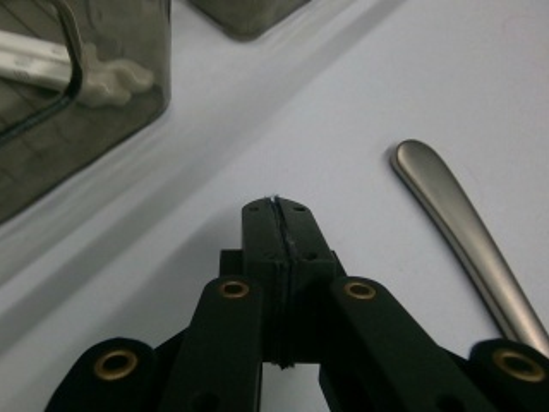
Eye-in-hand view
**Question:** From where the camera stands, is the metal handle at (469, 246) or point (168, 308) closer?
**Answer:** point (168, 308)

**Question:** How far do you reckon the metal handle at (469, 246) is from point (42, 196)?
**Answer:** roughly 14.6 centimetres

**Question:** Point (261, 59) vs point (57, 175): is the first one nearer the camera?
**Answer:** no

**Question:** How distant is point (103, 325) from point (261, 59)?
**Answer:** roughly 11.9 centimetres

